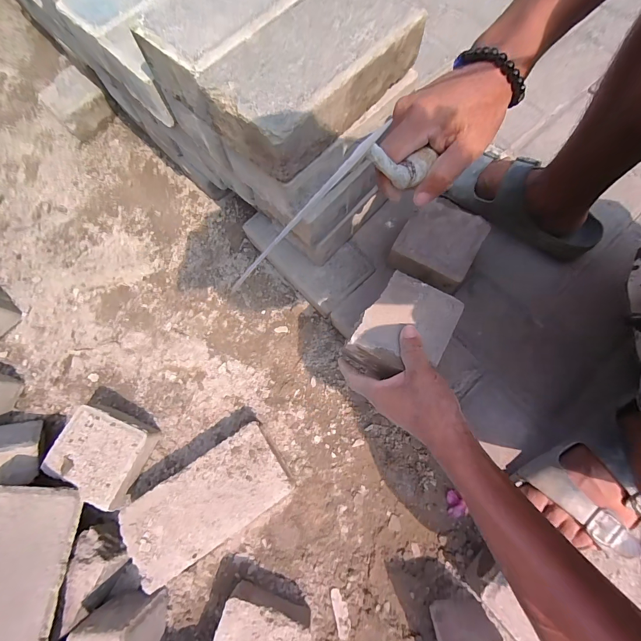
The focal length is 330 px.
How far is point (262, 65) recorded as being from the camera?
0.29 metres

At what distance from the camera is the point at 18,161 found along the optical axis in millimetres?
643

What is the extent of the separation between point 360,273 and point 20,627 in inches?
21.73

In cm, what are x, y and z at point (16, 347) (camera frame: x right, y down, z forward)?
(-49.5, 4.4, 53.0)

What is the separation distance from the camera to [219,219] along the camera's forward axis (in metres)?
0.59

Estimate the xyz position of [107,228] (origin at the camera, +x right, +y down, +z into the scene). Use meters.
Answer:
(-0.389, -0.169, 0.597)

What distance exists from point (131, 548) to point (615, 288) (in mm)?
737

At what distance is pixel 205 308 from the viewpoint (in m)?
0.56

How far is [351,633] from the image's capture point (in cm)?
41.7

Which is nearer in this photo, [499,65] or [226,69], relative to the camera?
[499,65]

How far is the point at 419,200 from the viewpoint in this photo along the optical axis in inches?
11.06

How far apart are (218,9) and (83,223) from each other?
0.46 metres

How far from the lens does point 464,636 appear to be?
357mm

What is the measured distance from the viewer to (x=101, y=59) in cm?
42.8

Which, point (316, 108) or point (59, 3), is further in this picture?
point (59, 3)

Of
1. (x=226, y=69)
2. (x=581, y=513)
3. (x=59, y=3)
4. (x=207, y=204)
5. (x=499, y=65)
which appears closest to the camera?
(x=499, y=65)

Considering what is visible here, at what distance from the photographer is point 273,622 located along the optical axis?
1.249 feet

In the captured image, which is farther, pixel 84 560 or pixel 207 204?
pixel 207 204

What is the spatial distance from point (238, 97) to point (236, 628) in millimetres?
554

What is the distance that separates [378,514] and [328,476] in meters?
0.09

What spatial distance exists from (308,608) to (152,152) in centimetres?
79.3

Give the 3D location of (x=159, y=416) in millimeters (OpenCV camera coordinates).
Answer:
(-249, 149, 505)

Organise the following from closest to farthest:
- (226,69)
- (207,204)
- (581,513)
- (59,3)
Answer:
(226,69) < (581,513) < (59,3) < (207,204)
